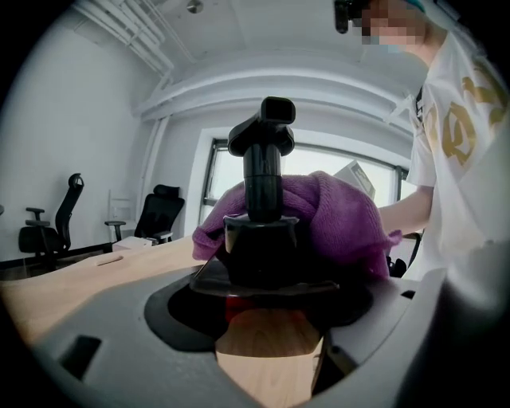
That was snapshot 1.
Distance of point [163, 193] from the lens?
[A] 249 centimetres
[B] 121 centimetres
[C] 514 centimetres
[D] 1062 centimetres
[B]
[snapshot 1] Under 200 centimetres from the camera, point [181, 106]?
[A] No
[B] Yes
[B]
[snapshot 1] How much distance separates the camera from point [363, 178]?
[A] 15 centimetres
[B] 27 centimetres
[A]
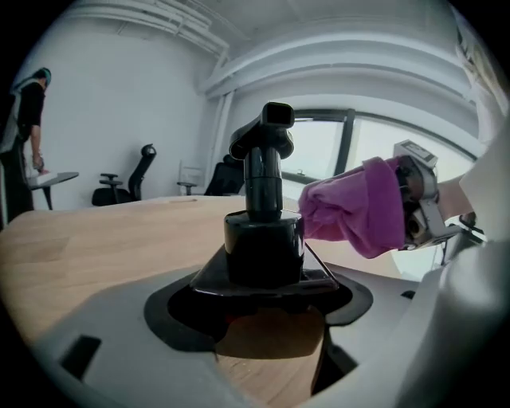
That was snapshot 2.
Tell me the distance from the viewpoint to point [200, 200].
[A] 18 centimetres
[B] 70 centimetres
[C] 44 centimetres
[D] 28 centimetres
[C]
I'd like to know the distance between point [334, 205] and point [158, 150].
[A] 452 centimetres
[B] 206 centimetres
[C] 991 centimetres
[B]
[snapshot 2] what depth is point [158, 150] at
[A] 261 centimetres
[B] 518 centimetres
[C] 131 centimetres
[C]
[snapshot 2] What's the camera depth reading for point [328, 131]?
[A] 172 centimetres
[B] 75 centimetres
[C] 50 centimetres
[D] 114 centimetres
[D]
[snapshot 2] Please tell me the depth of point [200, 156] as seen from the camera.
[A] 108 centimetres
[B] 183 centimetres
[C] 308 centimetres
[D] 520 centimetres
[B]
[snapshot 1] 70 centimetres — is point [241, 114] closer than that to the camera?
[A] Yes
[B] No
[B]
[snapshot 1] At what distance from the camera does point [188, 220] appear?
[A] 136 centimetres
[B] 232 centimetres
[A]
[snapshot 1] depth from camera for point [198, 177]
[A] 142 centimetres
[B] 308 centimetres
[A]
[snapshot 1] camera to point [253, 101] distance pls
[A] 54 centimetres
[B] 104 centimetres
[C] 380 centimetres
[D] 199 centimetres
[B]
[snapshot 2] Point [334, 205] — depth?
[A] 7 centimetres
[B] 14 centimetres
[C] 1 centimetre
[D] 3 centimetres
[B]
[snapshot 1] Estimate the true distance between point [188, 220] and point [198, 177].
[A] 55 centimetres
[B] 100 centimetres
[A]
